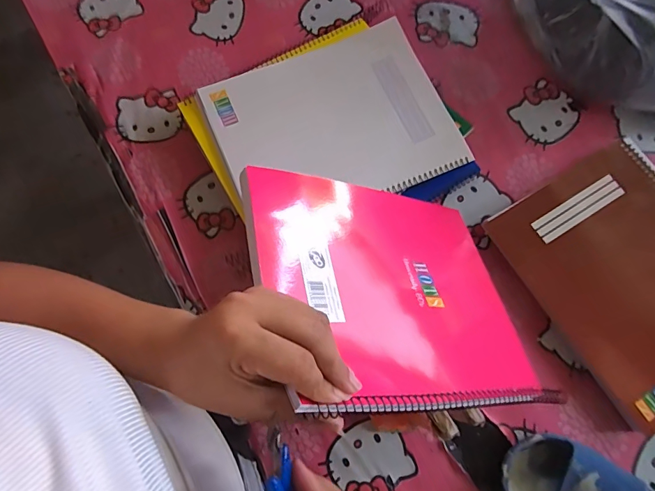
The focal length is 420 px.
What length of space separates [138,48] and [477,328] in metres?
0.523

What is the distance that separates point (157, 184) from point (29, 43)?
62.09 inches

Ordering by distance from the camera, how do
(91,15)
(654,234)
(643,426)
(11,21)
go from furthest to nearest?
(11,21)
(91,15)
(654,234)
(643,426)

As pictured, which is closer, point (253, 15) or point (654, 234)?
point (654, 234)

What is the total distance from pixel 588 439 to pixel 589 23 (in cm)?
45.2

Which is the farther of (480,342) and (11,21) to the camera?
(11,21)

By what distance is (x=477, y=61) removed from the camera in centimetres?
54.5

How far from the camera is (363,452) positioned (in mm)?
410

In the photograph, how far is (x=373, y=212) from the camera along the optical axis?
37.6 cm

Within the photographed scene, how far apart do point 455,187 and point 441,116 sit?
0.081m

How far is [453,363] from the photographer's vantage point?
1.063 feet

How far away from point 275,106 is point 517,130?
291mm

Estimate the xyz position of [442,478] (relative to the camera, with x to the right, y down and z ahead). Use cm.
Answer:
(11.0, 22.4, 40.5)

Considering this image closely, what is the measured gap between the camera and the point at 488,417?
0.424 metres

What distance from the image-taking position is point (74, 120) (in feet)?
4.656

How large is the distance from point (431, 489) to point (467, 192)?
12.38 inches

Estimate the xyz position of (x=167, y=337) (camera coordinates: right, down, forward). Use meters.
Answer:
(-0.097, 0.056, 0.247)

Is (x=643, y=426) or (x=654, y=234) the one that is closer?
(x=643, y=426)

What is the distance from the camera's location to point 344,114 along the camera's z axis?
470 mm

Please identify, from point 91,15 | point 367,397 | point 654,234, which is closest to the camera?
point 367,397

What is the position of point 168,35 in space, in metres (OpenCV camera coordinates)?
(-0.209, -0.275, 0.541)

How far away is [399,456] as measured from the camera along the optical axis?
1.345ft

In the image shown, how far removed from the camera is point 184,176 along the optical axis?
1.578ft
